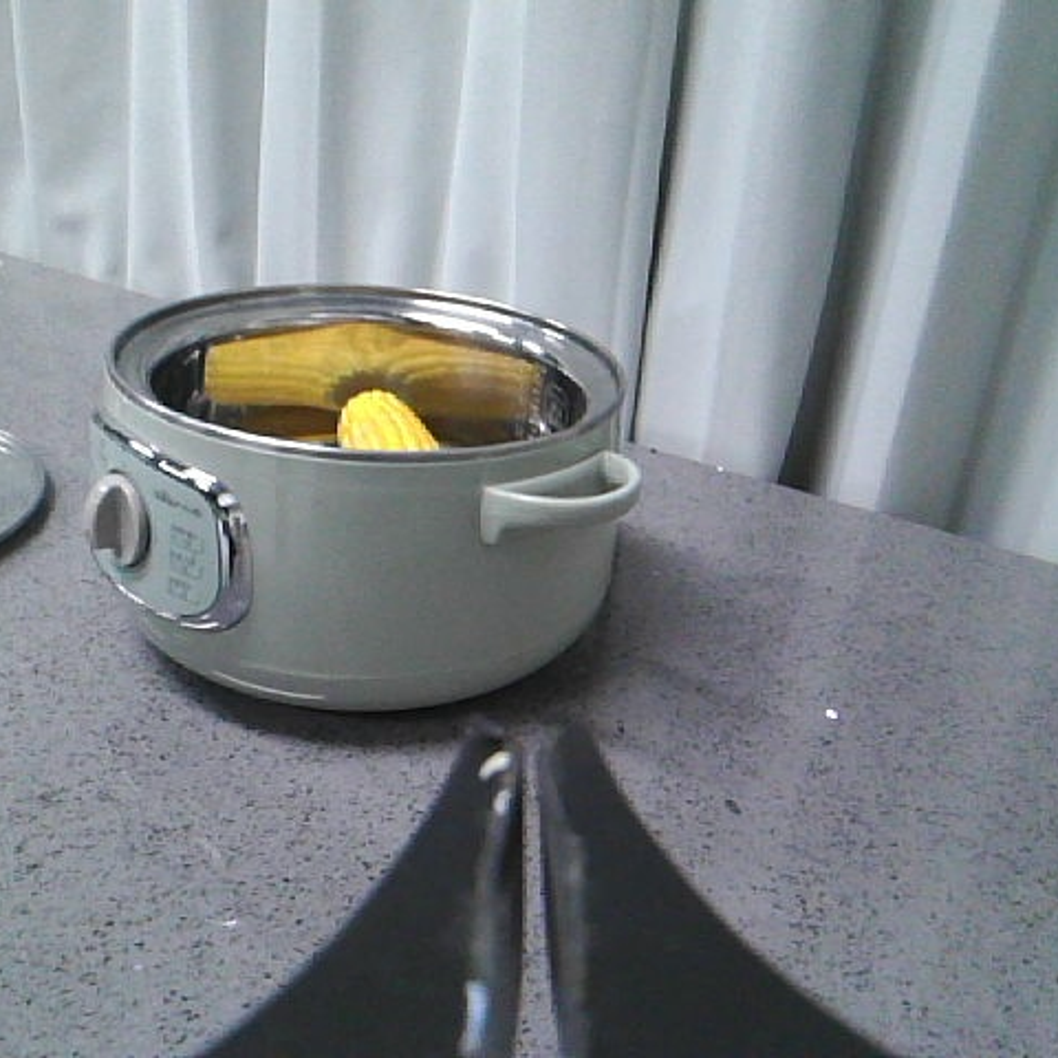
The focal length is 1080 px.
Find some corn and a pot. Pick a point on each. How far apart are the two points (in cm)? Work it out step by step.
Corn: at (378, 419), depth ≈ 53.1 cm
Pot: at (305, 571), depth ≈ 42.2 cm
Difference across the image ≈ 6.9 cm
Depth difference = 53.1 - 42.2 = 10.9 cm
Straight-line distance = √(difference across the image² + depth difference²) = √(6.9² + 10.9²) = 12.9 cm
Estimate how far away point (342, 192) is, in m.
0.88
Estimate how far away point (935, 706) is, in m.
0.53
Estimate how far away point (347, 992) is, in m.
0.07
